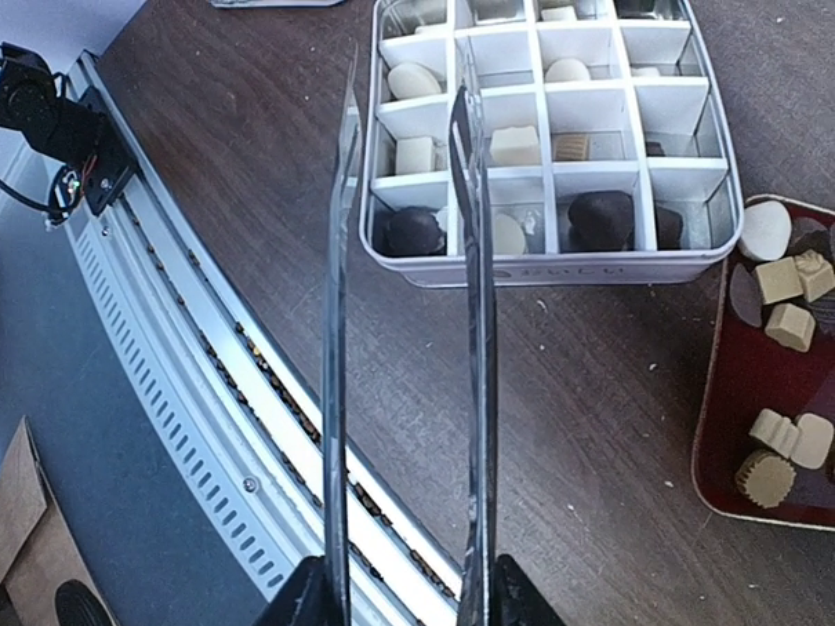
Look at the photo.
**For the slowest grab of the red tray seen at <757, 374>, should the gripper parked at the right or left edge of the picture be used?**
Left.

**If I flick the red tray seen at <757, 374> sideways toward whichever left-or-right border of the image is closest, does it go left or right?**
Right.

